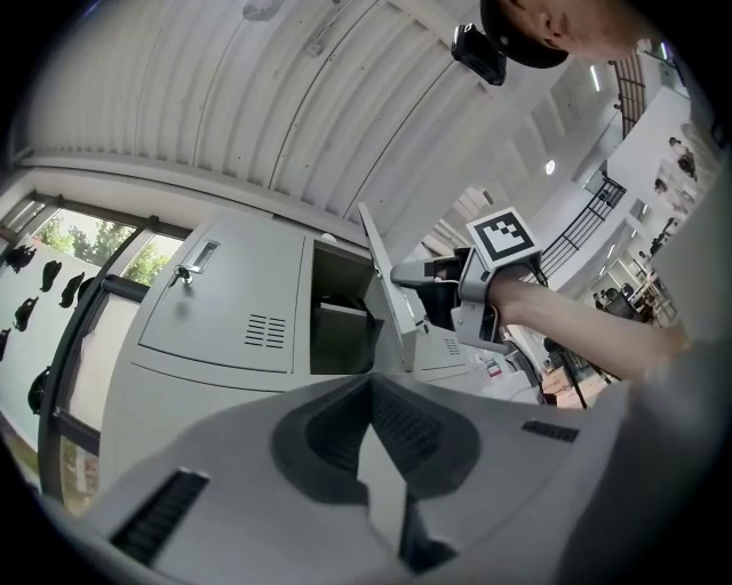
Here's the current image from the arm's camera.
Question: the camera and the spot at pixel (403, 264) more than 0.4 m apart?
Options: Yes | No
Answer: No

